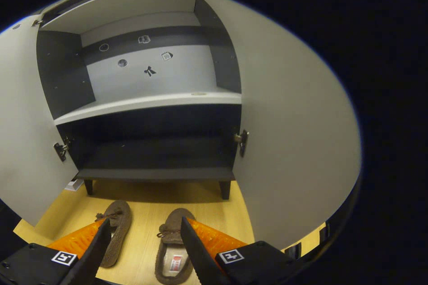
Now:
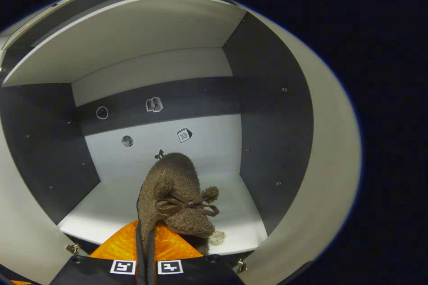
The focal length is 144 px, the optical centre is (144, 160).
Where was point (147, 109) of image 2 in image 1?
[139, 41]
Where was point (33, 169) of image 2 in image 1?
[47, 73]
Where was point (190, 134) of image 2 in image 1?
[171, 55]
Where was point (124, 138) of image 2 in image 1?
[120, 61]
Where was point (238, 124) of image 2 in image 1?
[208, 51]
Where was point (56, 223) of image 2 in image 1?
[54, 118]
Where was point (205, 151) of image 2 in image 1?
[183, 65]
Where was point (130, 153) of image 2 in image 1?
[124, 70]
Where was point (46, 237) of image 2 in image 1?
[38, 127]
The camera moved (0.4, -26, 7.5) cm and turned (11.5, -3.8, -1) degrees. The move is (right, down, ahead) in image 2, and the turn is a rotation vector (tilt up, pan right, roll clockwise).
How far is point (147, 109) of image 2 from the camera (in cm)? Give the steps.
In image 1: (139, 41)
Lens distortion: too large to triangulate
Depth ≈ 37.7 cm
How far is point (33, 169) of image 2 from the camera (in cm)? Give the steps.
In image 1: (47, 73)
Lens distortion: too large to triangulate
Depth ≈ 26.9 cm
